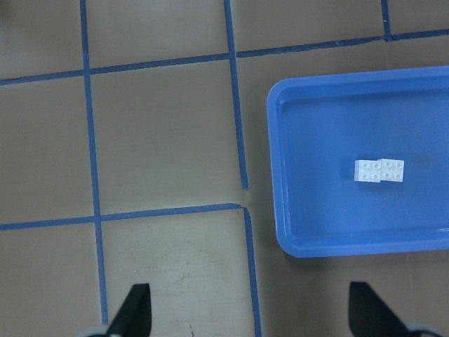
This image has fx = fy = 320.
the block seen at column 367, row 171 vertical offset from gripper line, end-effector frame - up 2 cm
hand lateral shift for the block seen at column 367, row 171 - right 20 cm
TCP line-up move for the blue tray seen at column 332, row 121 - right 15 cm, up 10 cm
the block seen at column 367, row 171 forward offset from the gripper tips along the approach axis - 33 cm
the blue tray seen at column 332, row 121 axial distance ahead of gripper - 36 cm
